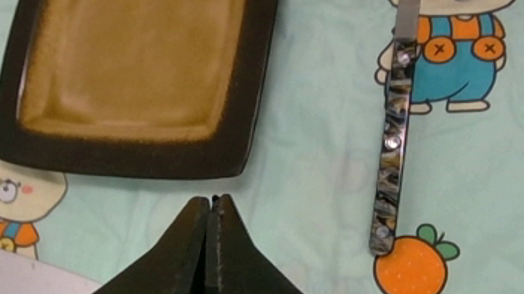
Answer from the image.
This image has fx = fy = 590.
<question>Please report the distance between the fingertips and the square dark-rimmed plate located at (138, 47). Measure in centimeters.</question>
<answer>25.9 cm</answer>
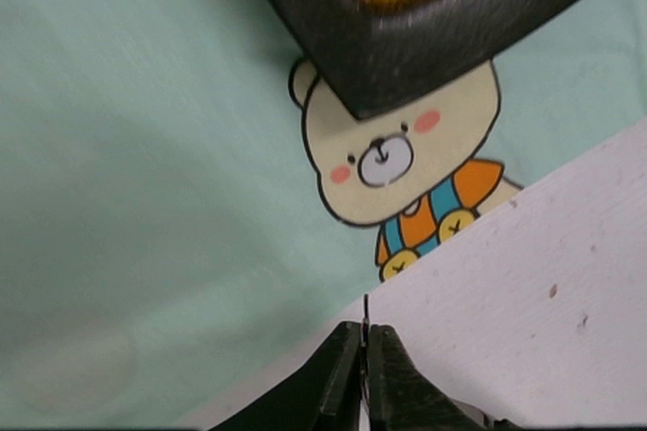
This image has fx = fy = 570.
<question>Please report the distance between the fingertips and the square dark-rimmed plate located at (392, 15). Measure in centimeters.</question>
<answer>8.3 cm</answer>
